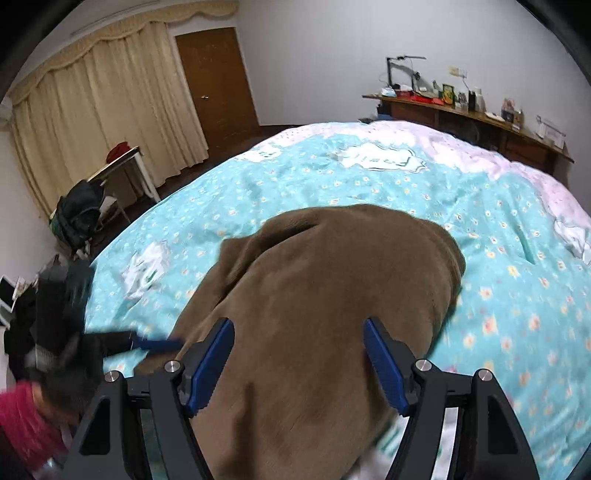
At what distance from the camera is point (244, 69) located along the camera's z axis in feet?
7.990

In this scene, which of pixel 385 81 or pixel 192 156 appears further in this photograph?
pixel 192 156

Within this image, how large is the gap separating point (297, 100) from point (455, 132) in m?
2.000

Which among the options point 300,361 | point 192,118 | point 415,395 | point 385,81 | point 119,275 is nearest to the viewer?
point 415,395

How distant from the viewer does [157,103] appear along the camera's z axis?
1840 millimetres

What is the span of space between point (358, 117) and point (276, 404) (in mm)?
2731

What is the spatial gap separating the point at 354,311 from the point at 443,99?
221.5 cm

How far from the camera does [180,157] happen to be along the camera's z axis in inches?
97.50

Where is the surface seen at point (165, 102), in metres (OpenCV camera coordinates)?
(-1.629, -1.927, 1.900)

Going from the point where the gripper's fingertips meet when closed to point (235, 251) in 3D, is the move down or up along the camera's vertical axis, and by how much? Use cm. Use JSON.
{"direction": "up", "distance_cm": 4.9}

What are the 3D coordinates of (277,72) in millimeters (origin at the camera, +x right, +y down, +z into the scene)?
(-296, -2510, 2261)

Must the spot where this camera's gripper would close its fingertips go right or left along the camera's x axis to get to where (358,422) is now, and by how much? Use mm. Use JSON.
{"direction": "right", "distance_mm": 34}

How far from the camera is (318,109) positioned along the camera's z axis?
2.385m

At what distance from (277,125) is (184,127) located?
4.505ft

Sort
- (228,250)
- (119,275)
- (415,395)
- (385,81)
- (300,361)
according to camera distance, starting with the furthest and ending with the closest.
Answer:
1. (385,81)
2. (119,275)
3. (228,250)
4. (300,361)
5. (415,395)

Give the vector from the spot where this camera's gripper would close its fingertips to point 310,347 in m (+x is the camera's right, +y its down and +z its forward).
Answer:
(0.006, 0.023, 0.020)

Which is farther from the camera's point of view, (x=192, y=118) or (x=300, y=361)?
(x=192, y=118)

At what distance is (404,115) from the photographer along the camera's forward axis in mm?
1477

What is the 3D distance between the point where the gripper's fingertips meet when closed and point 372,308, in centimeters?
5.7

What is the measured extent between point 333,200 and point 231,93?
3327 millimetres

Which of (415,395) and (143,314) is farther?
(143,314)

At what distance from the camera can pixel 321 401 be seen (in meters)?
0.124

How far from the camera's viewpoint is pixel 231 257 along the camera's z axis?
0.882 ft

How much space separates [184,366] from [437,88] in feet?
7.962

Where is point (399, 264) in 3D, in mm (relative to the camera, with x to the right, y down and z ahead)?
(80, 2, 172)

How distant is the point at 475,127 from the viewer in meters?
1.192

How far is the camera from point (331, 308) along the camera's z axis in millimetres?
165
